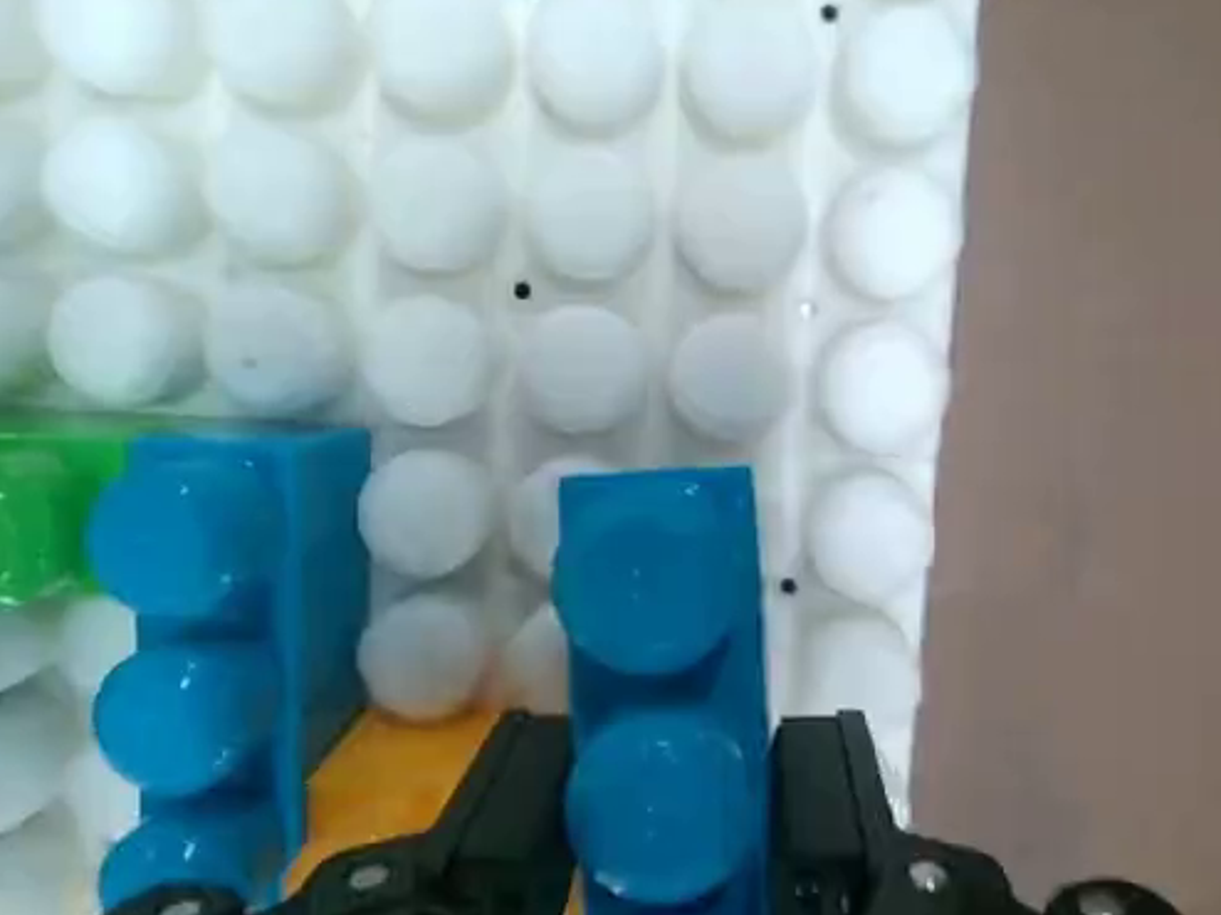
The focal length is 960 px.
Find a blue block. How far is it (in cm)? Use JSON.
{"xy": [223, 535], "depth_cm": 15.9}
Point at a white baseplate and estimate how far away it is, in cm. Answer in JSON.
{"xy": [530, 164], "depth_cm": 19.8}
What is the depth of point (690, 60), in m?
0.190
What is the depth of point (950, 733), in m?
0.247
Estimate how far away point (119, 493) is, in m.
0.157
